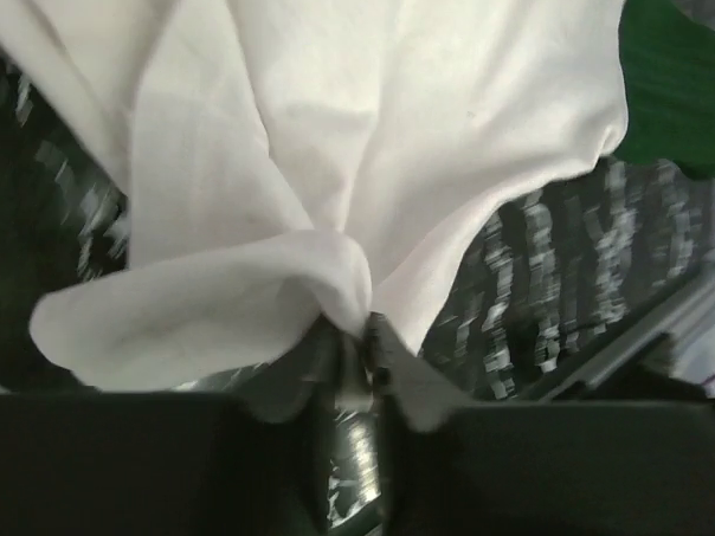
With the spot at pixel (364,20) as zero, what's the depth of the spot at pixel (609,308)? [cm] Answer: The spot at pixel (609,308) is farther by 21.2 centimetres.
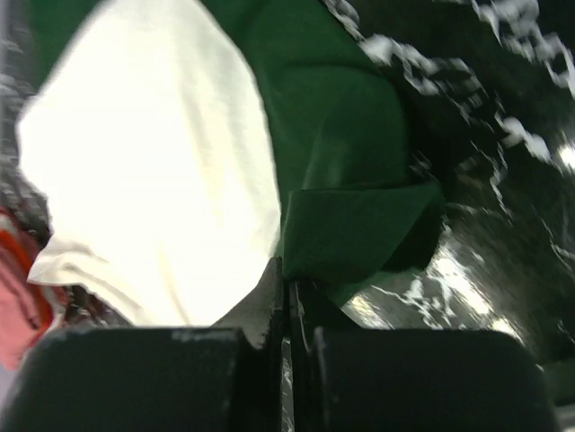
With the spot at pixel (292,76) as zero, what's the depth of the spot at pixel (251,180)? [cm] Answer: The spot at pixel (251,180) is farther by 5.5 centimetres.
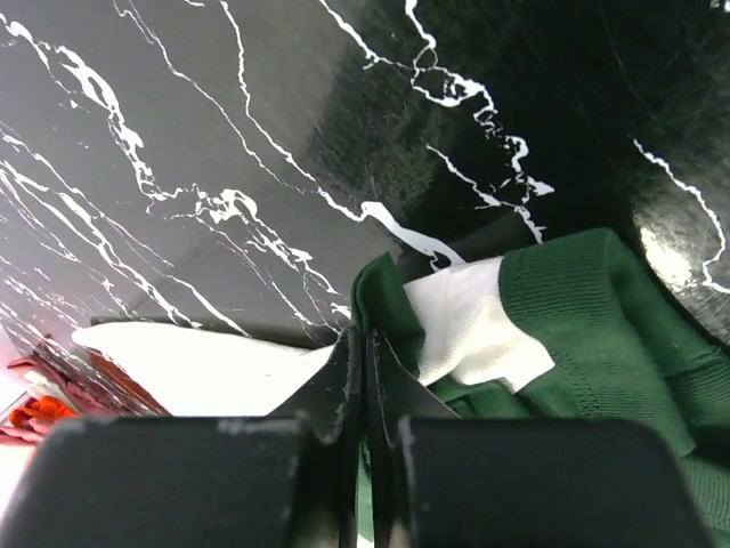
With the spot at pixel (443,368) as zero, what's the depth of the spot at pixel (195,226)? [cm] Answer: The spot at pixel (195,226) is farther by 6.0 centimetres.
